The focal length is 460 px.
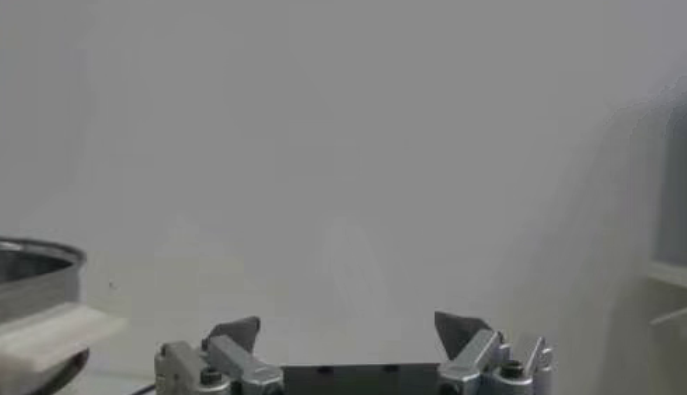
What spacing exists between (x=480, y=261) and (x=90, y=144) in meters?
0.568

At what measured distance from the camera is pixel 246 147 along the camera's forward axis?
0.644m

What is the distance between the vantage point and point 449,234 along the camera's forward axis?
2.119 ft

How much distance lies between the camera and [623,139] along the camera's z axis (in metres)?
0.639

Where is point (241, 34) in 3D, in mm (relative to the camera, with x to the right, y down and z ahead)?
(-138, -221, 637)

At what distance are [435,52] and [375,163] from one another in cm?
16.9

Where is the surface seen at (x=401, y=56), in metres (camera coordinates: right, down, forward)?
(0.079, -0.190, 0.638)

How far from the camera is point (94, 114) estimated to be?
2.095 feet

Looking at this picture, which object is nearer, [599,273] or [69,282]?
[69,282]

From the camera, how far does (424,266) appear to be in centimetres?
64.7

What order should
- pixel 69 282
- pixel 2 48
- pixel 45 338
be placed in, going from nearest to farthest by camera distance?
pixel 45 338
pixel 69 282
pixel 2 48

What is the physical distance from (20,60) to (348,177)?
1.566ft

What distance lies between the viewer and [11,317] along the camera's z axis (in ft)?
0.808

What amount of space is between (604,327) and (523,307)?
0.118 m

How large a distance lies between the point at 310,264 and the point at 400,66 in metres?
0.298

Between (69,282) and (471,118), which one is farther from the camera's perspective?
(471,118)

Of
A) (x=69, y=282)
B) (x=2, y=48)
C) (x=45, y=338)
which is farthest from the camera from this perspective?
(x=2, y=48)

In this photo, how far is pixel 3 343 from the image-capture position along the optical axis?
8.78 inches

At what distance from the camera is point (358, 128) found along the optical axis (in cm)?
64.3

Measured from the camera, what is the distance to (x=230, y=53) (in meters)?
0.638

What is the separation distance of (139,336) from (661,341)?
734 mm

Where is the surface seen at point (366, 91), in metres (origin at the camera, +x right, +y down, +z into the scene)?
(0.031, -0.143, 0.641)
